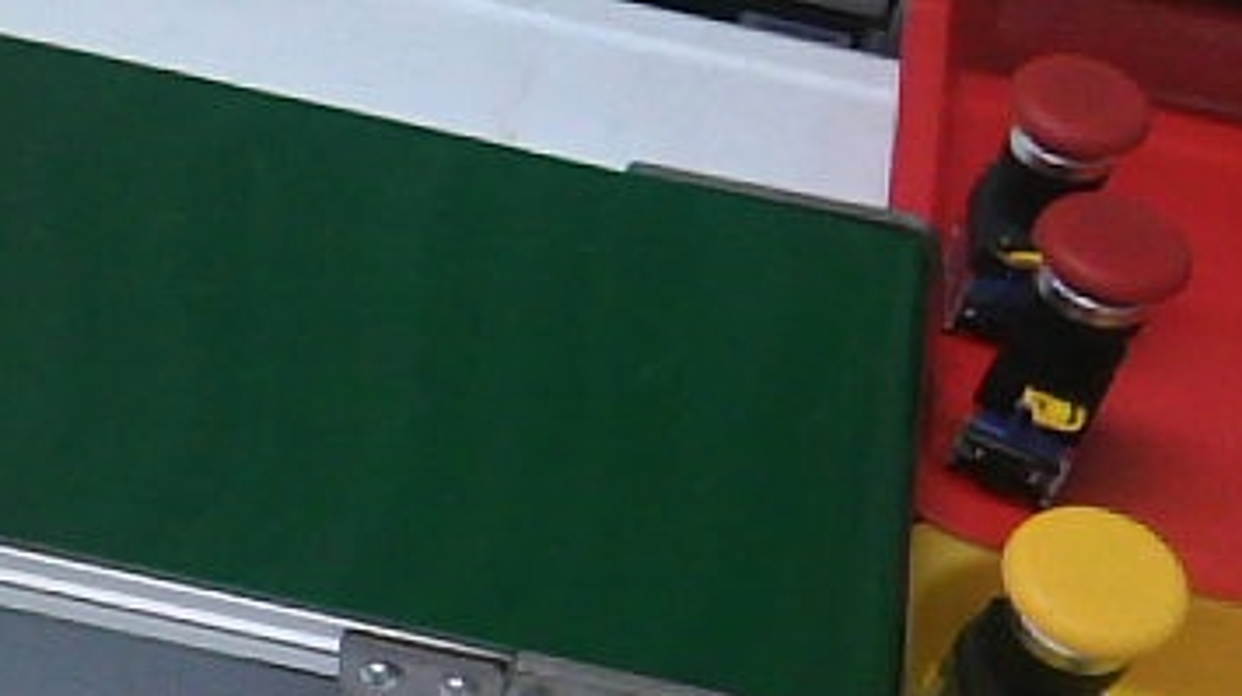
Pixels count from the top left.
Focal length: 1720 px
Operator: How much is the width of the red button at (1082, 110)?
Robot: 3.6 centimeters
